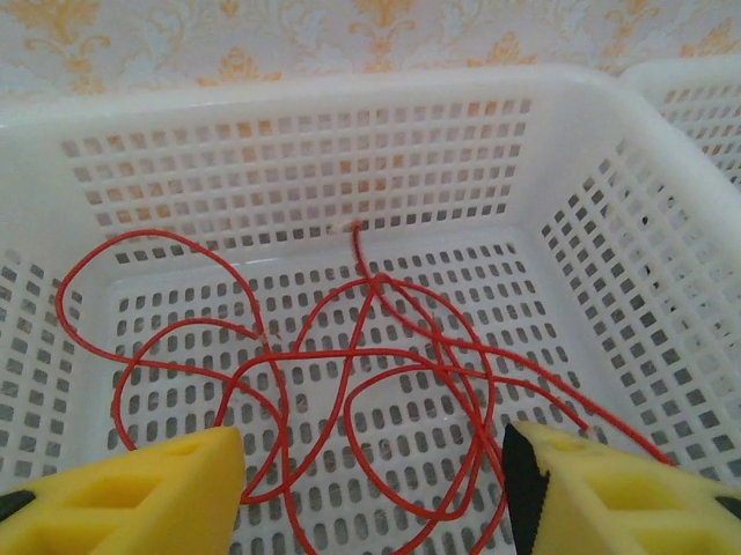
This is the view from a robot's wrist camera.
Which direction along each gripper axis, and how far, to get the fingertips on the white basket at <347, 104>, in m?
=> You'd move 0.013 m to the left, 0.051 m up and 0.183 m forward.
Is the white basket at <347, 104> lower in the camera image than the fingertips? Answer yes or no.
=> No.
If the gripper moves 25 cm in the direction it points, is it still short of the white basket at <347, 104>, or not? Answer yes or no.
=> No
